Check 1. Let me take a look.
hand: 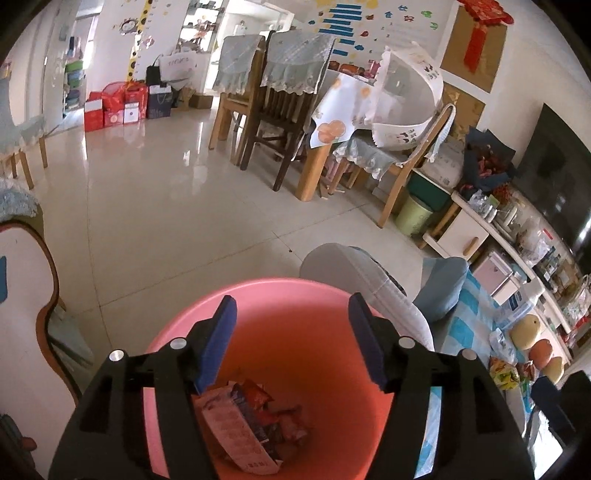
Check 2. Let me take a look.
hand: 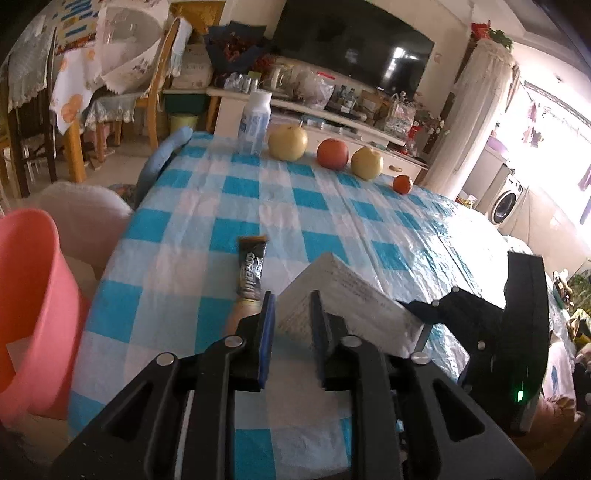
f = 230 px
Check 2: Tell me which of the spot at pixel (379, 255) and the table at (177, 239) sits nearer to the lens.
table at (177, 239)
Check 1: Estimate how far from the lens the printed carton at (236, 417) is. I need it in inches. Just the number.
7.5
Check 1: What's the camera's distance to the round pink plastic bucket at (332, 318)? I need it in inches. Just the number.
7.8
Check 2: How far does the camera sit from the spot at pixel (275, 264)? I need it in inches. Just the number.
9.5
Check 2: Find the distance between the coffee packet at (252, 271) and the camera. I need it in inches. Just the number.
8.2
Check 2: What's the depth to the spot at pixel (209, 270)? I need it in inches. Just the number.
8.3
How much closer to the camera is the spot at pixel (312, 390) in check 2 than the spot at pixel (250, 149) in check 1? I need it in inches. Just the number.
48.0
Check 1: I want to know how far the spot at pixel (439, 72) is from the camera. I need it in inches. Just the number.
29.8
